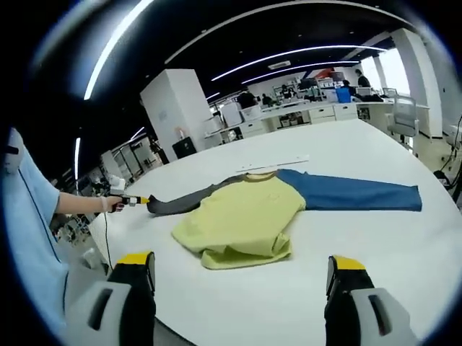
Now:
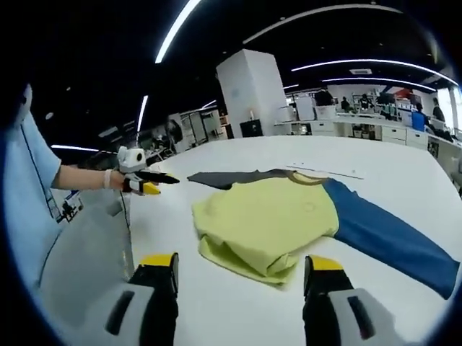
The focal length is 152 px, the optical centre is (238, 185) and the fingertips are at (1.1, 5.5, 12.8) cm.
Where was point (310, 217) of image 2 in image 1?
[279, 203]
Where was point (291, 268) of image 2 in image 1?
[288, 241]
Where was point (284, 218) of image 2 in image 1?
[260, 211]
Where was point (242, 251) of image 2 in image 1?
[244, 247]
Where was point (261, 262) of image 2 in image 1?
[265, 247]
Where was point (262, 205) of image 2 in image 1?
[235, 209]
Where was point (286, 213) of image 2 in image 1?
[260, 207]
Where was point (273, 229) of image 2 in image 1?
[257, 222]
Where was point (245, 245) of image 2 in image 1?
[244, 241]
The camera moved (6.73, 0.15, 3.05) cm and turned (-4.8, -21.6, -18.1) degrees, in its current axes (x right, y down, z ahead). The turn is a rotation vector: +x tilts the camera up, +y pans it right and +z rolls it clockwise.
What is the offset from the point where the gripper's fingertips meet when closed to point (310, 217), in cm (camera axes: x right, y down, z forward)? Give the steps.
Match in image 1: (279, 203)
Lens distortion: too large to triangulate
Depth ≈ 26.6 cm
Right of the camera ≈ 13.8 cm
Down from the camera ≈ 6.2 cm
From the fingertips = (right, down, depth) − fingertips = (13.8, 6.2, 26.6) − (1.1, 5.5, 12.8) = (12.7, 0.7, 13.8) cm
Would the fingertips close on that exact spot? no
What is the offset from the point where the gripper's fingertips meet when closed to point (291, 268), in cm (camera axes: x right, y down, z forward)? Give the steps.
Match in image 1: (288, 241)
Lens distortion: too large to triangulate
Depth ≈ 17.9 cm
Right of the camera ≈ 7.3 cm
Down from the camera ≈ 11.5 cm
From the fingertips = (right, down, depth) − fingertips = (7.3, 11.5, 17.9) − (1.1, 5.5, 12.8) = (6.2, 6.0, 5.1) cm
Would the fingertips close on that exact spot? no
